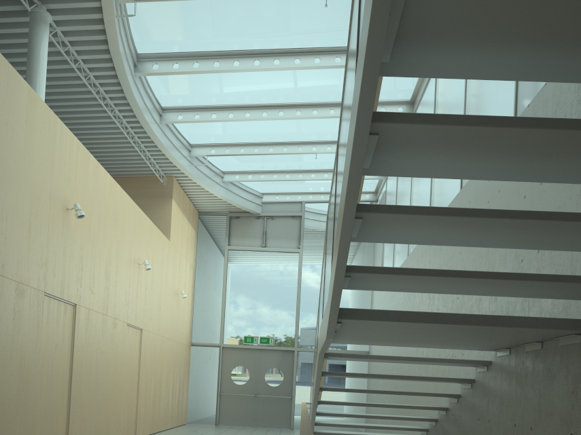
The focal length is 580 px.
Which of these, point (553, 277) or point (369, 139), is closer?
point (369, 139)

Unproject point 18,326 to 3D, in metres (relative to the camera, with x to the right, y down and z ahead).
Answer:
(-2.85, 1.12, 5.95)

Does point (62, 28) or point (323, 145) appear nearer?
point (62, 28)

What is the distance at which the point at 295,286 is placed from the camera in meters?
15.4

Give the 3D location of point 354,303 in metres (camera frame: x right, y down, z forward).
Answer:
(1.69, 2.22, 15.22)

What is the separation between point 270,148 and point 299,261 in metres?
3.63

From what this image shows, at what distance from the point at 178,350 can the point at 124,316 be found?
422cm

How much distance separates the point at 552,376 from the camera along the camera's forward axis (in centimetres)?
379

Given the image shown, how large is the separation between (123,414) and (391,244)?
6.51 meters

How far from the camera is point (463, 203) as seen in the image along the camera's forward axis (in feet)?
22.1

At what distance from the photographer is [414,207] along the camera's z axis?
2527mm

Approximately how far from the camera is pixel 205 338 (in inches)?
592

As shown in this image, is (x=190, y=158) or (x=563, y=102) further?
(x=190, y=158)

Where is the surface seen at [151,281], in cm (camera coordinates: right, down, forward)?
(-268, 122, 1113)

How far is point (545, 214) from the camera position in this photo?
8.23 feet

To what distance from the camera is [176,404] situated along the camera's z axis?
13.2 meters

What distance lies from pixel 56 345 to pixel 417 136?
603 centimetres

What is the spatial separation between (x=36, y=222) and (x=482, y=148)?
18.1 ft

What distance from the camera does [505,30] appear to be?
188 cm

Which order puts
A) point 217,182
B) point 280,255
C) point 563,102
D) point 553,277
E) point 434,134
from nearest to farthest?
1. point 434,134
2. point 553,277
3. point 563,102
4. point 217,182
5. point 280,255

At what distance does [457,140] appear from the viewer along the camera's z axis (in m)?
2.21

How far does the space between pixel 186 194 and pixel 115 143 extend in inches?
131

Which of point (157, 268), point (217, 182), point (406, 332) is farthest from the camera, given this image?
point (217, 182)
